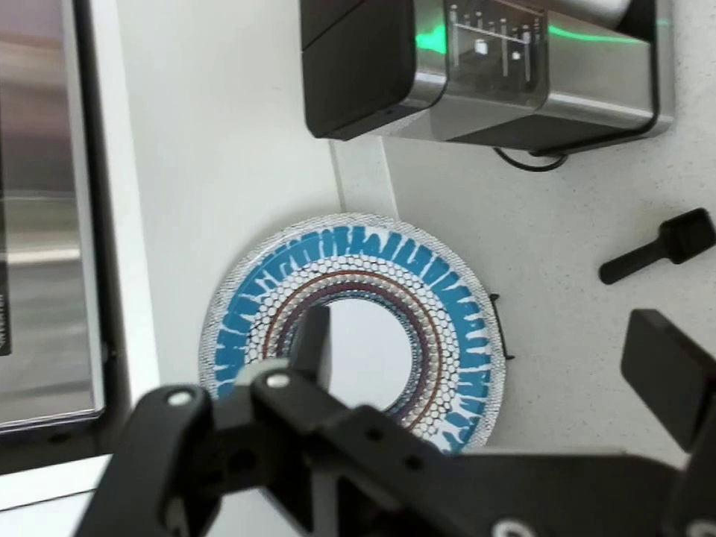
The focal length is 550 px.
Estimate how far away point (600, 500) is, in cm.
8.6
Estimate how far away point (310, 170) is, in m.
0.94
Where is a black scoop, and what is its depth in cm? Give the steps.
Location: (661, 245)
Endpoints: (599, 279), (712, 223)
Apparent size = sqrt((712 - 599)^2 + (279 - 223)^2) = 126 px
Real size ≈ 13.8 cm
Depth = focal length * real size / apparent size = 550 * 13.8 / 126 = 60.2 cm
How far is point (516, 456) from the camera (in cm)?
9.8
